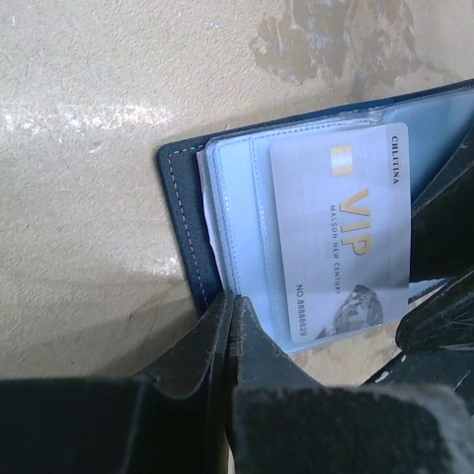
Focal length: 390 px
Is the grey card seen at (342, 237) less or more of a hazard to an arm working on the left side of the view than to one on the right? less
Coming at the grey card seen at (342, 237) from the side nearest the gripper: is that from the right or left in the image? left
